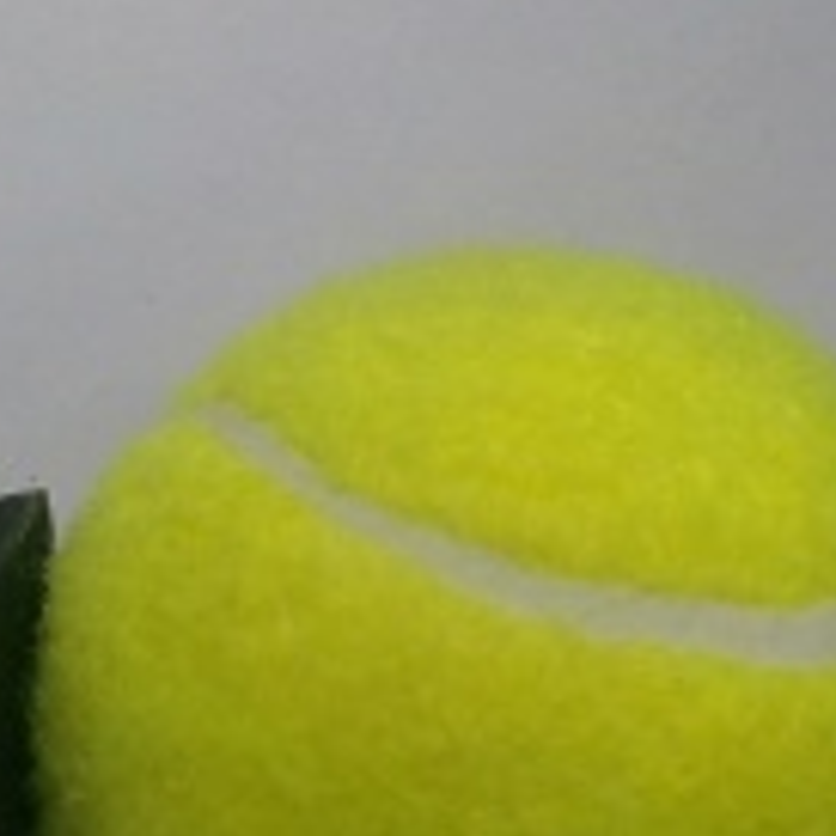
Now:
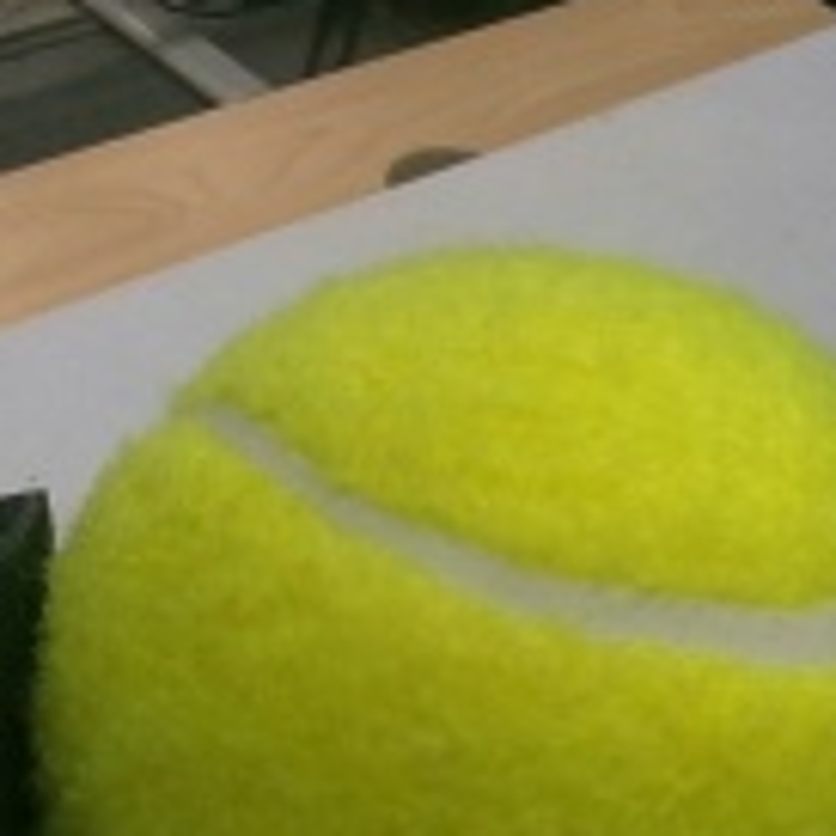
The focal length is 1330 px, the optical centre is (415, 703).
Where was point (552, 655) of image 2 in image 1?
moved
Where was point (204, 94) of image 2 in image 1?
out of view
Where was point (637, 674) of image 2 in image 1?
moved
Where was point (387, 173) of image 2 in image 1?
out of view
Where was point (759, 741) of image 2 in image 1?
moved
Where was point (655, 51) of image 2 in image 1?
out of view
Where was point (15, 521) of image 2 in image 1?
on the gripper
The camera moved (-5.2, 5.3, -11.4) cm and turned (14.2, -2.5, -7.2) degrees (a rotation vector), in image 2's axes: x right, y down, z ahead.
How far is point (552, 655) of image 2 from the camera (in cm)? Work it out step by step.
Match in image 1: it moved, so can't triangulate
Depth by eye ≈ 7.7 cm
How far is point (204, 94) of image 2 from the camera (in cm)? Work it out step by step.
Match in image 1: out of view, so can't triangulate
Depth by eye ≈ 176.2 cm
